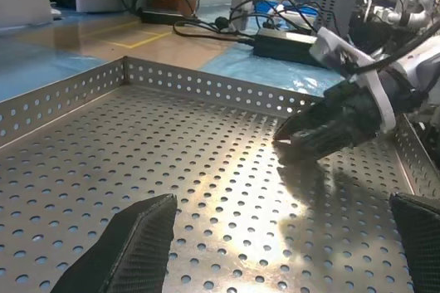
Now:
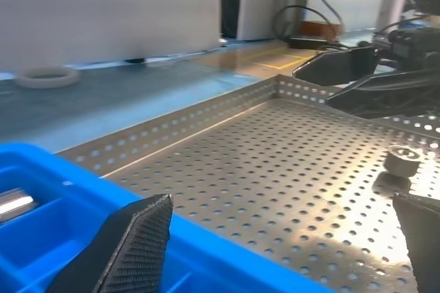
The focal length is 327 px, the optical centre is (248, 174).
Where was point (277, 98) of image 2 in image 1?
[127, 85]
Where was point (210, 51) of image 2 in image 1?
[38, 25]
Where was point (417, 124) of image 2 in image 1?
[279, 107]
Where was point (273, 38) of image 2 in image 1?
[122, 11]
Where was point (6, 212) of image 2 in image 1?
out of view
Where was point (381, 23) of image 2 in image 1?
out of view
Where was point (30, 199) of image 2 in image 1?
out of view
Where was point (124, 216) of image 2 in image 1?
on the gripper
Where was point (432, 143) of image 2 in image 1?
hidden
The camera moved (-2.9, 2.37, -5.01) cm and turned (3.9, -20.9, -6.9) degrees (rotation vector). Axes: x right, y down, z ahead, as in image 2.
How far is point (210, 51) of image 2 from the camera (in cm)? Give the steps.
Match in image 1: (38, 25)
Lens distortion: too large to triangulate
Estimated depth ≈ 85.6 cm
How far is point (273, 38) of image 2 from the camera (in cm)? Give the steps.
Match in image 1: (122, 11)
Lens distortion: small
With the camera's turn undone = (122, 11) rotated by (-3.9, 20.9, 6.9) degrees = (266, 40)
Shift in x = 266 - 273 = -7 px, too small to triangulate
Estimated depth ≈ 108.6 cm
